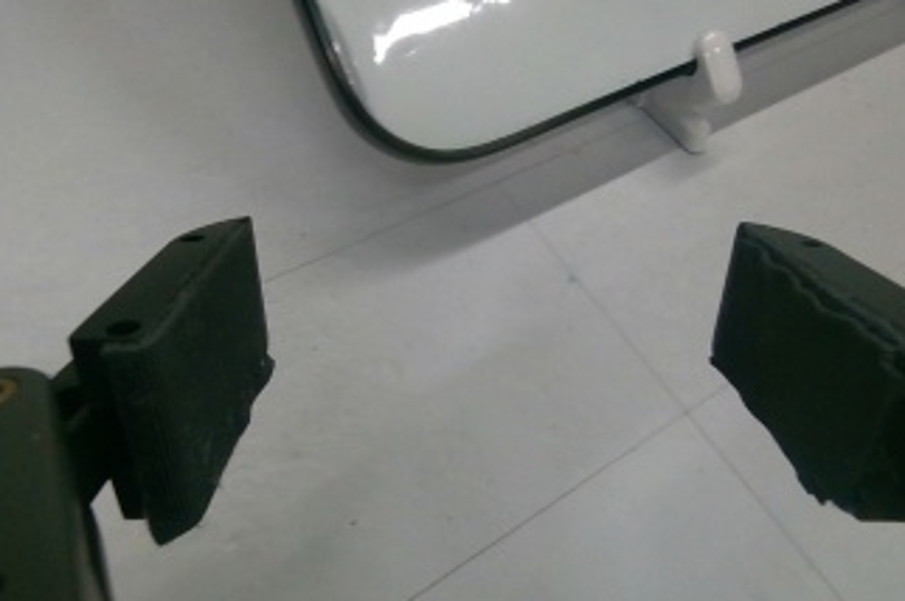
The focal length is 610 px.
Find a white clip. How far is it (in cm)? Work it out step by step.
Position in the image: (675, 102)
Opposite edges: (667, 129), (734, 61)
Span in pixels = sqrt((734 - 667)^2 + (129 - 61)^2) = 95 px
Actual span ≈ 3.0 cm
Depth = focal length * actual span / span in pixels = 610 * 3.0 / 95 = 19.3 cm
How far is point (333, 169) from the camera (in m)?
0.195
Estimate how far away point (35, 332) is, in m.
0.157
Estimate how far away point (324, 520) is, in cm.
14.2
